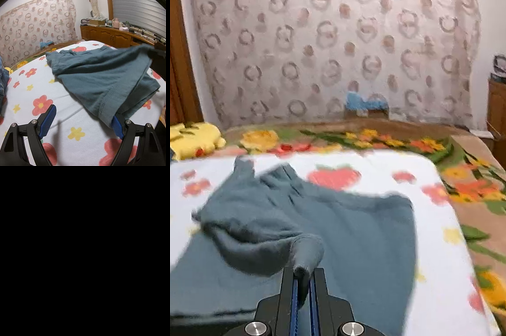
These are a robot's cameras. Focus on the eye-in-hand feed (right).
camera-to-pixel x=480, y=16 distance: 1.67m
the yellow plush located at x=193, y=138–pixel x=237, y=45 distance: 1.26m
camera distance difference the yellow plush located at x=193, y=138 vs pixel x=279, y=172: 0.74m
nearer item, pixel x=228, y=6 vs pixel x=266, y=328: Pixel x=266, y=328
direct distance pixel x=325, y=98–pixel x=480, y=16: 1.47m
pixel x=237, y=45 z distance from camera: 2.01m
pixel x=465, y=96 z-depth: 1.95m
